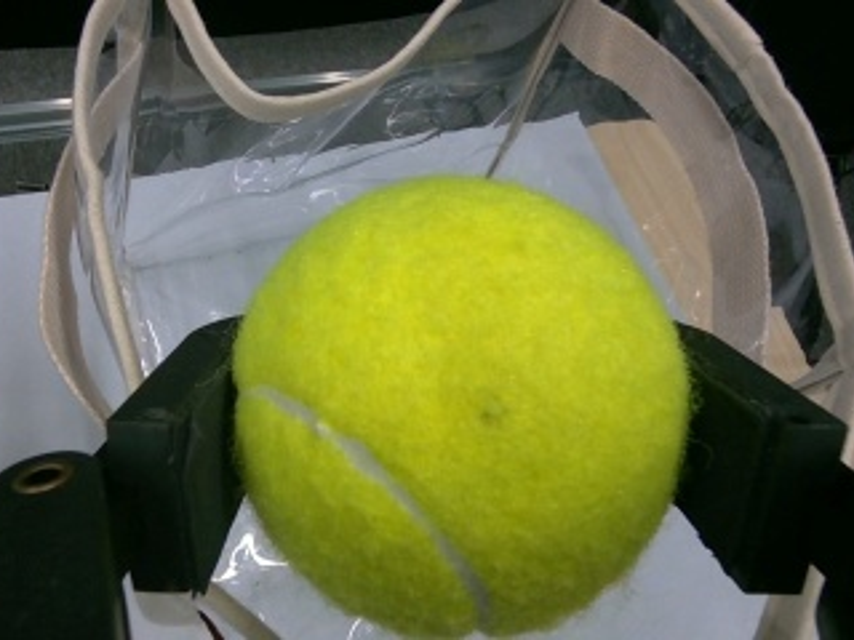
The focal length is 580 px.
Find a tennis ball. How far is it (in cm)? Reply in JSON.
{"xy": [463, 374], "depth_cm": 6.6}
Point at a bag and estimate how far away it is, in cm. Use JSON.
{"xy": [703, 142], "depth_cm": 23.4}
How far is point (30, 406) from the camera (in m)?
0.316
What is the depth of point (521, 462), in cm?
6.5
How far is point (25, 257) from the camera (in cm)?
34.8
